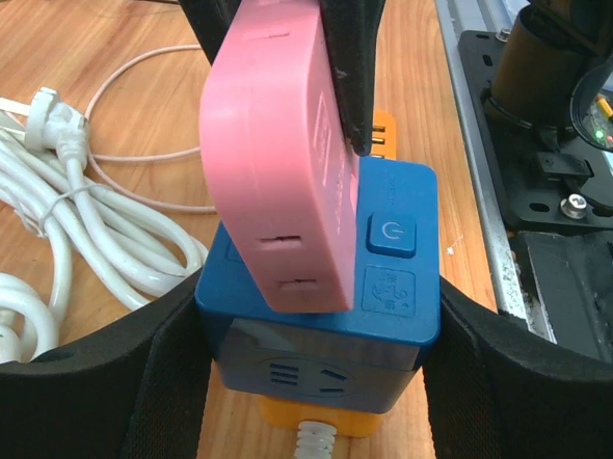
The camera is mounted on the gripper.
does the pink plug fall within 0.21 metres of gripper tips
(a) No
(b) Yes
(b)
